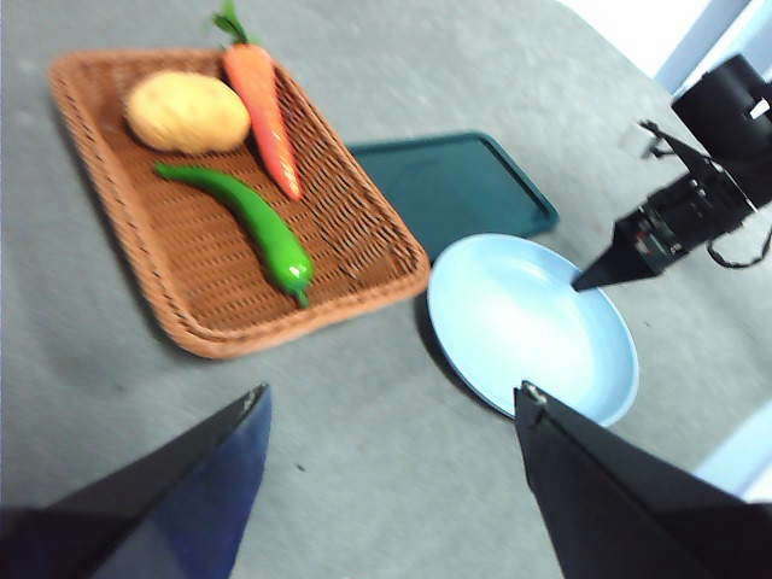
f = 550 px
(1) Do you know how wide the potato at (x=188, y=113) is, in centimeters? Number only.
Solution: 6.3
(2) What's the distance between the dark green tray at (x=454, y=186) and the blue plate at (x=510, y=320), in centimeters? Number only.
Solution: 17.2
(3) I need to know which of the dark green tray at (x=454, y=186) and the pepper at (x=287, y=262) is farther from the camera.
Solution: dark green tray
